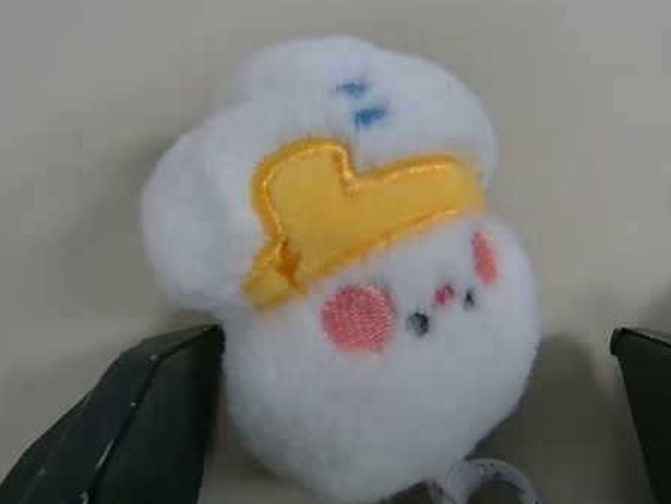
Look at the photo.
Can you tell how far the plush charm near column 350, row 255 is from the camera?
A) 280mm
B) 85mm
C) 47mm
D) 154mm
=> B
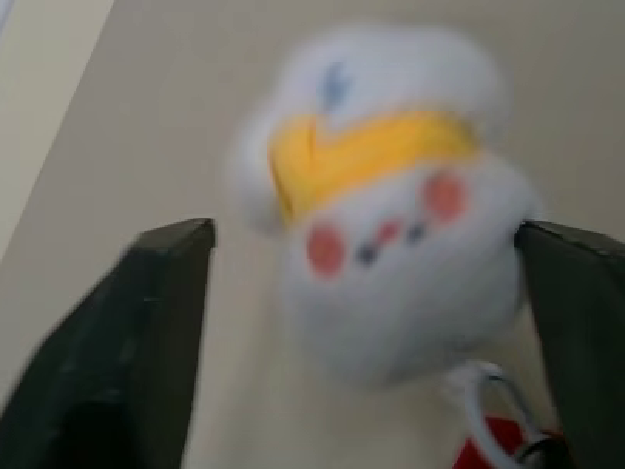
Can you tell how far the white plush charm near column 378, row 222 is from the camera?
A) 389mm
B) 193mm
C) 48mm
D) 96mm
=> D
